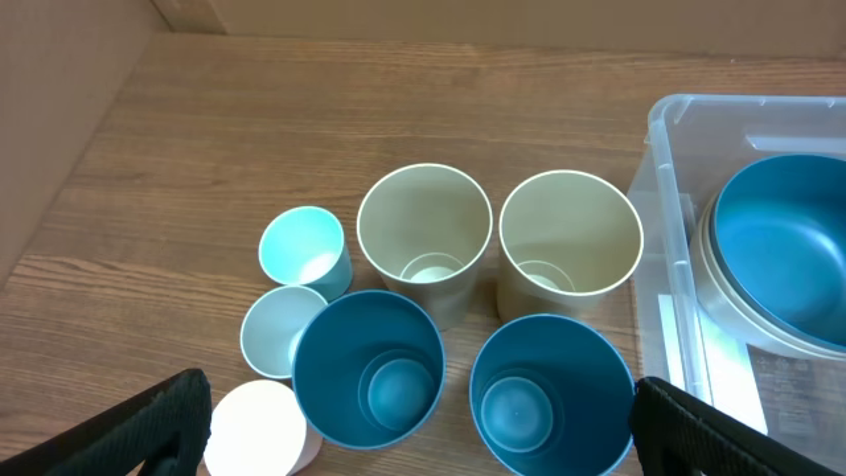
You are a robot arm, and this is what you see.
1. Is the separation between the container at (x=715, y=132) and the tool tip below 20 centimeters?
[A] No
[B] Yes
A
2. How much more forward travel do the fingers need to be level with the blue bowl at (x=776, y=232)?
[A] 63.4 centimeters
[B] 29.1 centimeters
B
3. Distance, please: fingertips to the light-blue cup at (x=304, y=255).
[A] 35.2 centimeters
[B] 17.6 centimeters
A
4. Where does the blue bowl at (x=776, y=232) sit, left or right, with respect to the gripper?
[A] left
[B] right
B
